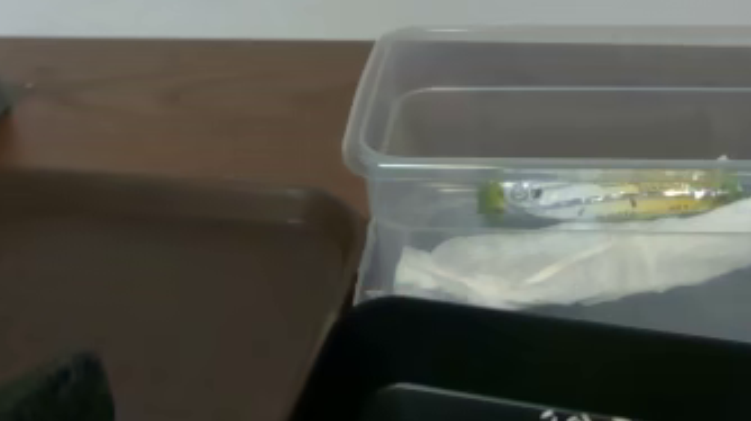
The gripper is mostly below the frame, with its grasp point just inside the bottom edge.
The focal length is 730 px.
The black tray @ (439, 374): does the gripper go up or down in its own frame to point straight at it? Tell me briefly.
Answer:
Move the gripper down.
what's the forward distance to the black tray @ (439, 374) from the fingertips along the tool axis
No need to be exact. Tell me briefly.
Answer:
16 cm ahead.
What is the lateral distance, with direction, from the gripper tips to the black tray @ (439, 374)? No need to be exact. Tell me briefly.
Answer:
Looks like 1 cm to the left.
